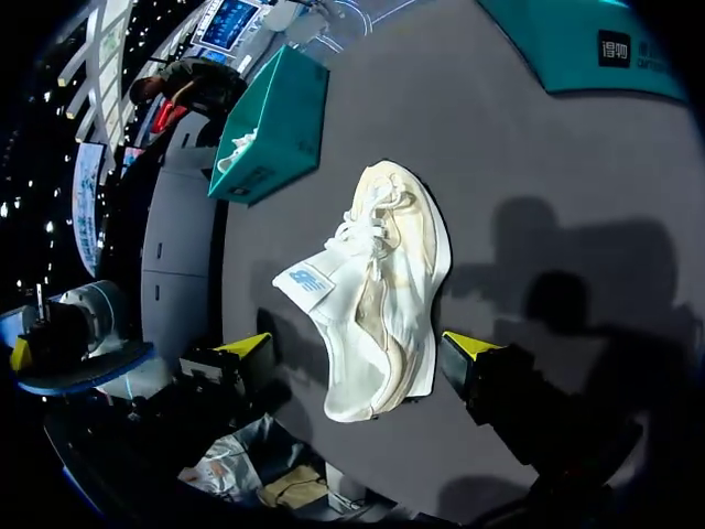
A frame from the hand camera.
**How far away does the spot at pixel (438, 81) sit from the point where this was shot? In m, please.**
0.260 m.

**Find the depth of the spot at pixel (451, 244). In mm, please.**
247 mm.

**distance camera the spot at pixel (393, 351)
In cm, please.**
19.0 cm.

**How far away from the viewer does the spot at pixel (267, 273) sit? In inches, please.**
21.1 in.

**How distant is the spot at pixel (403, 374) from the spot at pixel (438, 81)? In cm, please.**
38.1 cm.

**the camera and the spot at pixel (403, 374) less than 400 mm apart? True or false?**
True.

